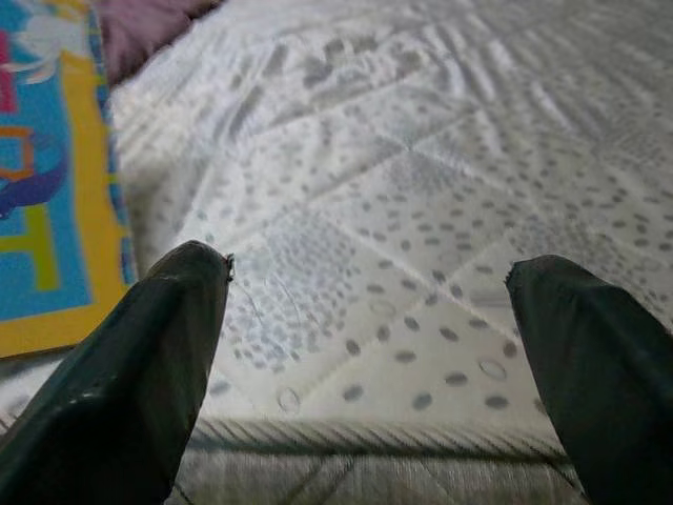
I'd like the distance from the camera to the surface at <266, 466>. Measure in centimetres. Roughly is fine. 16
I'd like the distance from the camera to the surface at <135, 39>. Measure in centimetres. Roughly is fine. 46
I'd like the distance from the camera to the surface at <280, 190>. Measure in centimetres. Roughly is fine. 28
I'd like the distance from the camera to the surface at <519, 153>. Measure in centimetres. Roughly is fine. 31
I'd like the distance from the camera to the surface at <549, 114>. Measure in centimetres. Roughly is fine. 36
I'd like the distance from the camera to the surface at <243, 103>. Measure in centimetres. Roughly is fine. 38
